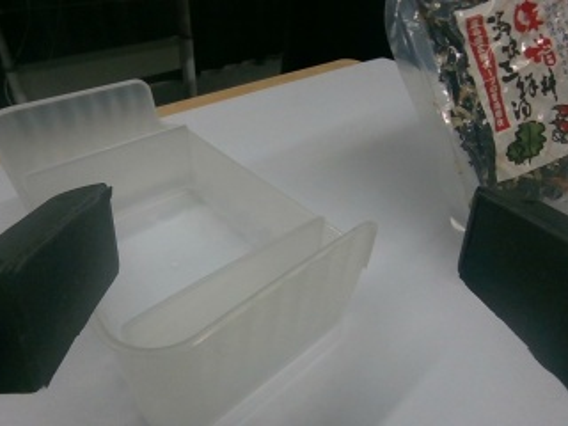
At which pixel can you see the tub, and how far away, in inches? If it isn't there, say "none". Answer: (180, 258), 10.9 inches
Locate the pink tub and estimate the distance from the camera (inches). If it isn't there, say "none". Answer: none
